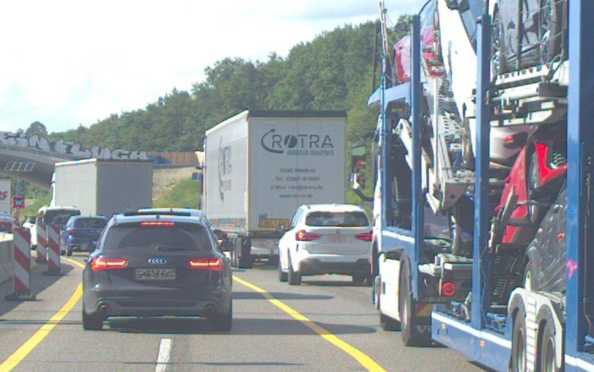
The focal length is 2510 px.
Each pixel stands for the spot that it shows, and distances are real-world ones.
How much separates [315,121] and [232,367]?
40.5 m

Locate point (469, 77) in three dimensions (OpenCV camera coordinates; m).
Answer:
(1.84, -1.15, 26.97)

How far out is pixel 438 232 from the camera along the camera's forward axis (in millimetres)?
26247

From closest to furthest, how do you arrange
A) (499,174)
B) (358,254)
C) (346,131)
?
(499,174) < (358,254) < (346,131)

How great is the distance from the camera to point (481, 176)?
25080 millimetres

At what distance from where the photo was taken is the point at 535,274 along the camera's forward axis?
22486 mm

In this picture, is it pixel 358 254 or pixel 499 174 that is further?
pixel 358 254

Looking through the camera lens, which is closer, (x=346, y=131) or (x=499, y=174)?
(x=499, y=174)

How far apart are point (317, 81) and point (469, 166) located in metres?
38.8

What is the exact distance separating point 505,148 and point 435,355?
204 inches

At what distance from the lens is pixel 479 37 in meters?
26.1

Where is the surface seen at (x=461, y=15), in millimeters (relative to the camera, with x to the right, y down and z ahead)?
(1795, -1853, 27605)

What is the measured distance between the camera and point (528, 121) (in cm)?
2106

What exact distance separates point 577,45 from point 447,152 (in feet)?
23.0

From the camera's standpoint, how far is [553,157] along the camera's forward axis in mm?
21419

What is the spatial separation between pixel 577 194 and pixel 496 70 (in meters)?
5.57

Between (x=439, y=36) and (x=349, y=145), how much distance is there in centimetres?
3765

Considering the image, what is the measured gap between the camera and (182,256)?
2996 cm

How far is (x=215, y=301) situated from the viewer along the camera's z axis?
2986 cm

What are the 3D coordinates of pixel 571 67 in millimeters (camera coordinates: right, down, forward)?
(2015, -862, 18572)

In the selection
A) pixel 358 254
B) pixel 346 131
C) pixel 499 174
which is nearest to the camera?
pixel 499 174

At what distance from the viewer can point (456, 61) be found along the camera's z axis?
27568 mm
